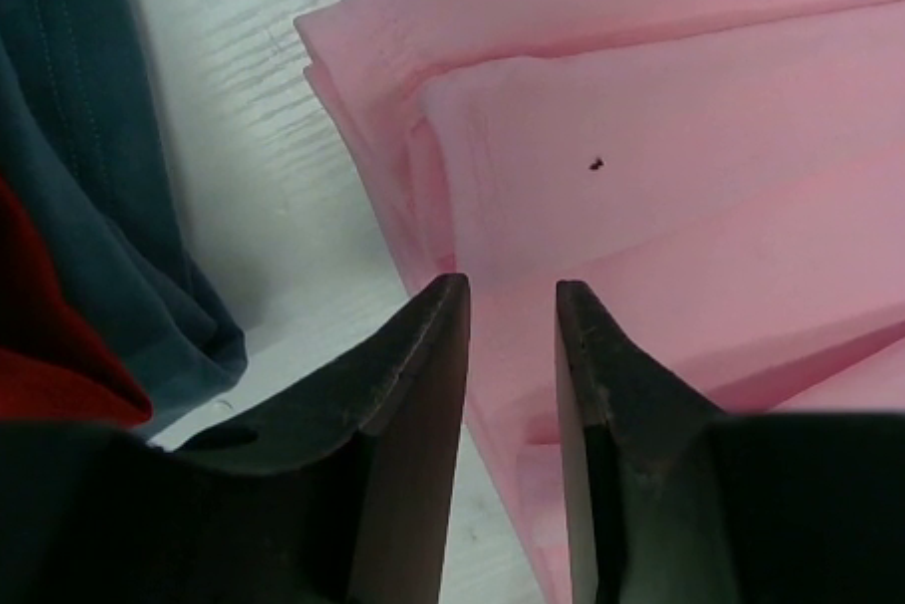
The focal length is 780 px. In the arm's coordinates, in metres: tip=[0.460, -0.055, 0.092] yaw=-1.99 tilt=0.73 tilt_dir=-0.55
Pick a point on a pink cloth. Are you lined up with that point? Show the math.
Pink cloth: pixel (820, 82)
Going straight down, the gripper lands at: (493, 232)
Error right in the image ≈ 0.089 m
Error up in the image ≈ 0.041 m
Image right, in the arm's axes = (cos(yaw), sin(yaw)) = (cos(-1.99), sin(-1.99)) = (-0.407, -0.913)
Image up, in the arm's axes = (-sin(yaw), cos(yaw)) = (0.913, -0.407)
Move = error right × image right + error up × image up = 0.089 × (-0.407, -0.913) + 0.041 × (0.913, -0.407) = (0.001, -0.098) m
Target = tip + move = (0.460, -0.055) + (0.001, -0.098) = (0.461, -0.153) m
Distance to move = √(0.001² + (-0.098)²) = 0.098 m
Lined up (within 0.02 m)? 0.098 ≥ 0.02, so no
